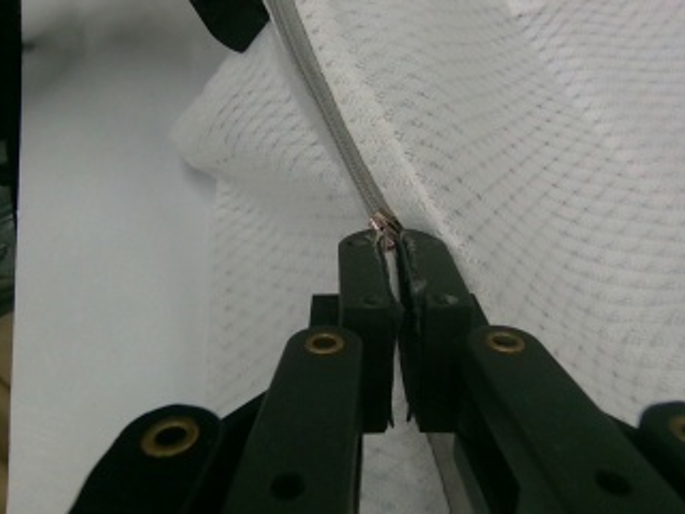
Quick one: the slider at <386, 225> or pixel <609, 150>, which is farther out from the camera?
pixel <609, 150>
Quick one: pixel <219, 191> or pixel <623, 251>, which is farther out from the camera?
pixel <219, 191>
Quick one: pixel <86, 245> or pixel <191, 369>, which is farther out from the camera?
pixel <86, 245>
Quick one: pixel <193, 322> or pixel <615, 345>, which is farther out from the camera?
pixel <193, 322>
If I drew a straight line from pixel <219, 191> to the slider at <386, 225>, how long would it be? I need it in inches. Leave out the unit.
4.6
